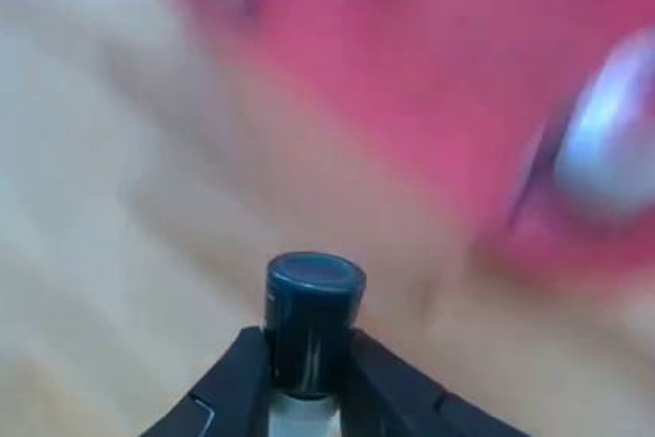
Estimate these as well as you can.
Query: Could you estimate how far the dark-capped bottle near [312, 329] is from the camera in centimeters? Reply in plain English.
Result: Its depth is about 9.1cm.
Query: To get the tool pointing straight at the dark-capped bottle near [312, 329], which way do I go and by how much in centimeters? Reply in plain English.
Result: Shift it 0.2cm to the left and 1.4cm up.
